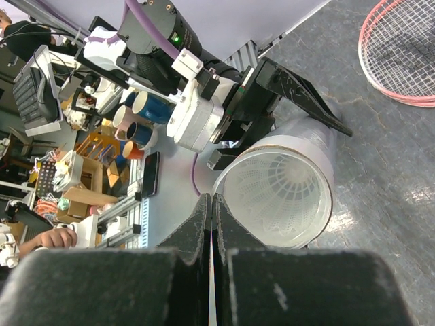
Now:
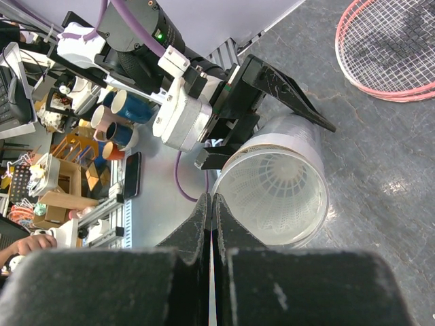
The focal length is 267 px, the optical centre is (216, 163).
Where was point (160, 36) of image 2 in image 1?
[176, 39]
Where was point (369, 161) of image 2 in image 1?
[391, 168]
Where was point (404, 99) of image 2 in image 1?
[430, 104]
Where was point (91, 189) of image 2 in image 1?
[111, 186]
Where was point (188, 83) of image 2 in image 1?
[201, 85]
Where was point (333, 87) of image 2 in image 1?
[355, 91]
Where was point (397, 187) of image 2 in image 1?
[420, 195]
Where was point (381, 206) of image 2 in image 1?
[402, 215]
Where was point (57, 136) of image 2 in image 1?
[81, 134]
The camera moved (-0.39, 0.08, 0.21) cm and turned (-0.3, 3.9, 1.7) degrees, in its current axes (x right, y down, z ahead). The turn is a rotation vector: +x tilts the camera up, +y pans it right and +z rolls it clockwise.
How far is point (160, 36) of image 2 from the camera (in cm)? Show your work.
Match in image 1: (176, 39)
Lens distortion: small
Without the rotation = (176, 39) rotated by (0.3, -3.9, -1.7) degrees = (153, 37)
Shift in x = 153 - 160 = -7 px, too small to triangulate
Depth ≈ 24.8 cm
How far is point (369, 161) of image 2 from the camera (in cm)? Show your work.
Match in image 1: (391, 168)
Lens distortion: small
Without the rotation = (391, 168) rotated by (0.3, -3.9, -1.7) degrees = (366, 162)
Shift in x = 366 - 369 = -3 px, too small to triangulate
Depth ≈ 42.2 cm
